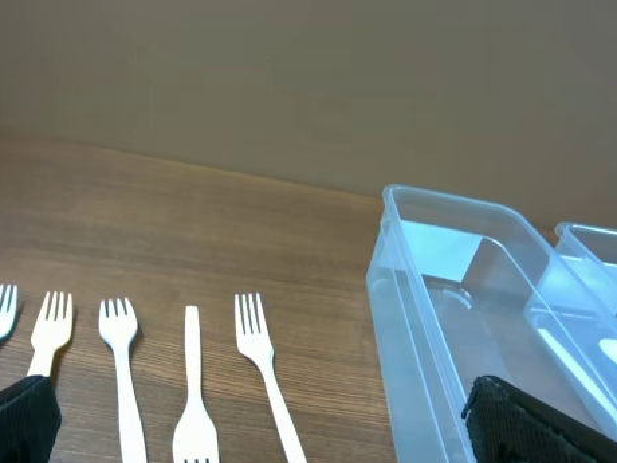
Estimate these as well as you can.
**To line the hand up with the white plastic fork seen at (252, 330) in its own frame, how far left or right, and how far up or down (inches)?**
Go 0.4 inches to the left and 5.8 inches down.

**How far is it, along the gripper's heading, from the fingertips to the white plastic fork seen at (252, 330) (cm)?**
Roughly 21.6 centimeters.

